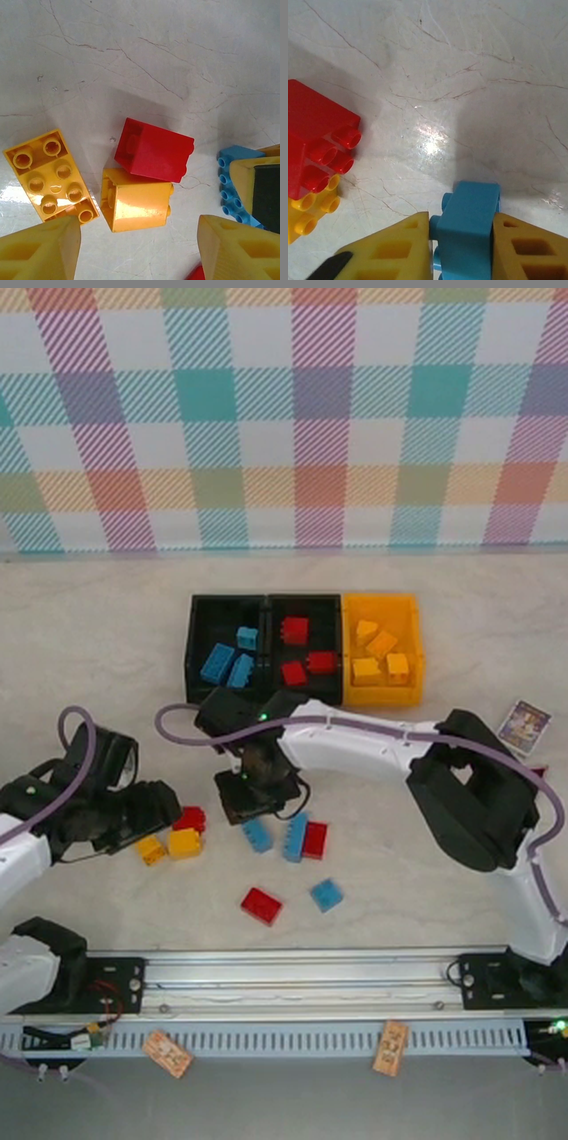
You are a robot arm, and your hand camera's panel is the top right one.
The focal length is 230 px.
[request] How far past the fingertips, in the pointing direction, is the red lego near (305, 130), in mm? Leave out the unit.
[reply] 10
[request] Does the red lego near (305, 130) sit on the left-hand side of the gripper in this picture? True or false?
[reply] True.
